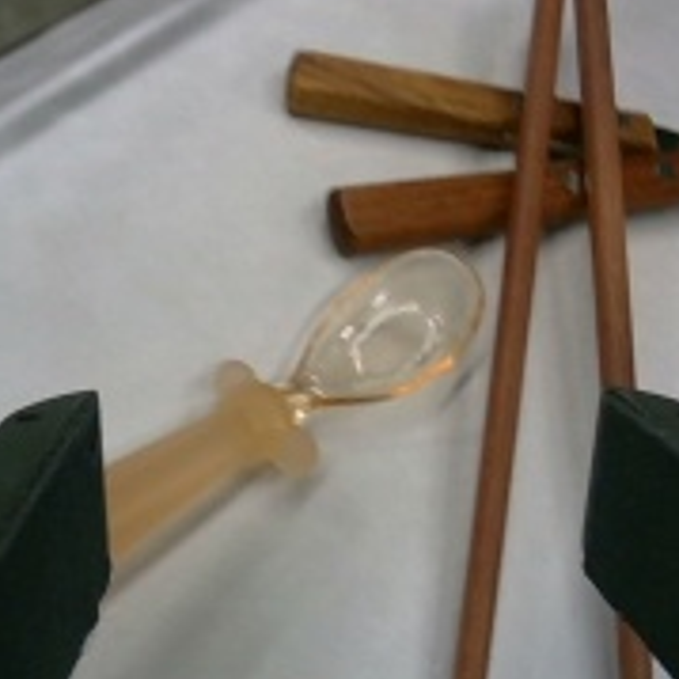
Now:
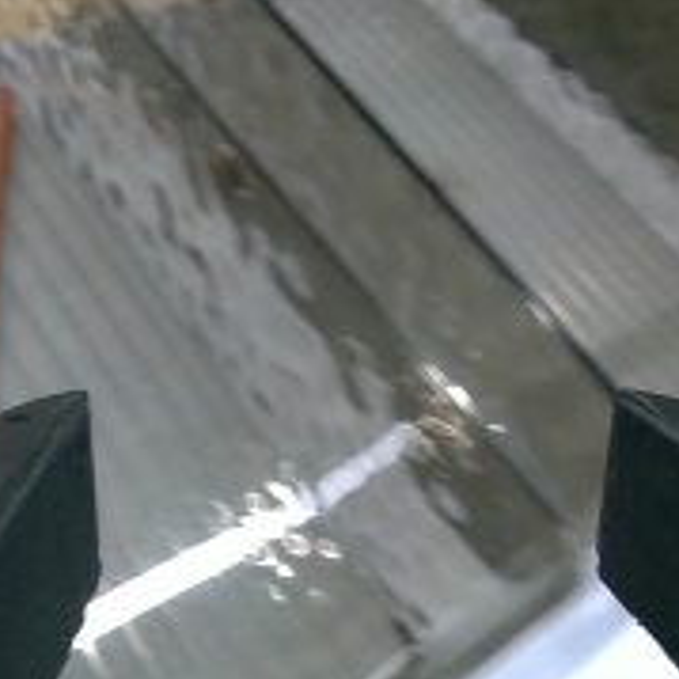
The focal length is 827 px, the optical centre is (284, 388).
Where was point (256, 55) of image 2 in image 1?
out of view
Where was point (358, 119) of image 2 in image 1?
out of view
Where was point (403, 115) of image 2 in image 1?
out of view
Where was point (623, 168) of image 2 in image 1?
out of view
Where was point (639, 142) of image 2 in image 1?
out of view
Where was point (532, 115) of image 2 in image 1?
out of view
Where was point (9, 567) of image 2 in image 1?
on the gripper
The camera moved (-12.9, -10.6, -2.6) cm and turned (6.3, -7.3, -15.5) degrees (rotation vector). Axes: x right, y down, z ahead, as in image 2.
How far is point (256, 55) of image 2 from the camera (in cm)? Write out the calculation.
Match in image 1: out of view, so can't triangulate
Depth ≈ 22.3 cm
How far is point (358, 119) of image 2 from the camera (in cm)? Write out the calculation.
Match in image 1: out of view, so can't triangulate
Depth ≈ 19.9 cm
